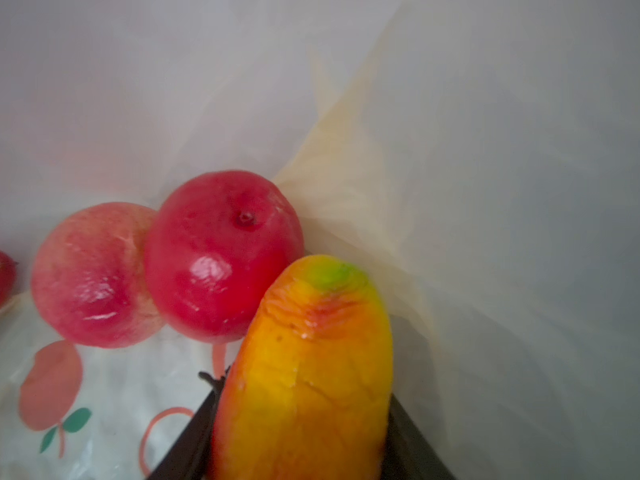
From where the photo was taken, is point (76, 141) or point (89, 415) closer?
point (89, 415)

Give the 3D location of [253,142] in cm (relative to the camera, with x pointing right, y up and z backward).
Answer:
(-4.3, 5.8, -16.9)

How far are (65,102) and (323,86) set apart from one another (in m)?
0.250

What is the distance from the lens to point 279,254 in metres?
0.100

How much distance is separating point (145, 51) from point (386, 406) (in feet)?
1.025

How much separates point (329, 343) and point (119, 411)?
0.422 ft

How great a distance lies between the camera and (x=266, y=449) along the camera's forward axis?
0.057m

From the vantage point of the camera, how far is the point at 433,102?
0.152 metres

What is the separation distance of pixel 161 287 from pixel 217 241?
0.084 ft

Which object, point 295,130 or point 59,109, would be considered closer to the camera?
point 295,130

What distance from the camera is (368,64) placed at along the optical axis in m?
0.171

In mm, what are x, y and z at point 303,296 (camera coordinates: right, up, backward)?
(-5, -14, -72)

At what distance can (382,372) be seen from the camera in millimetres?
71

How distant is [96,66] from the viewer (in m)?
0.243

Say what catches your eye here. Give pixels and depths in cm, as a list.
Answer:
- glossy red-yellow mango-like toy fruit [312, 353]: 6.5 cm

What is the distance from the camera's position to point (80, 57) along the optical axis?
0.256 m

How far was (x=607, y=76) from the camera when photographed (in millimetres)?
138

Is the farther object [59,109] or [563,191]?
[59,109]
